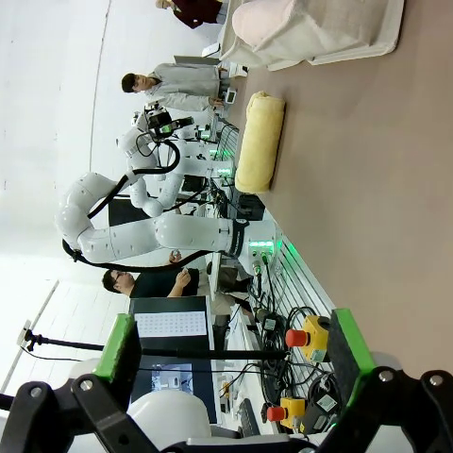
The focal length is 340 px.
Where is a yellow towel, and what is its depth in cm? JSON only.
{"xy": [259, 142], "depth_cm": 70.1}
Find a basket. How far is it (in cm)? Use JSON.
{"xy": [341, 33], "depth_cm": 31.9}
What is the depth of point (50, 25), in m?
3.612
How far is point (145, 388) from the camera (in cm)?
122.4
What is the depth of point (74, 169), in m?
4.337
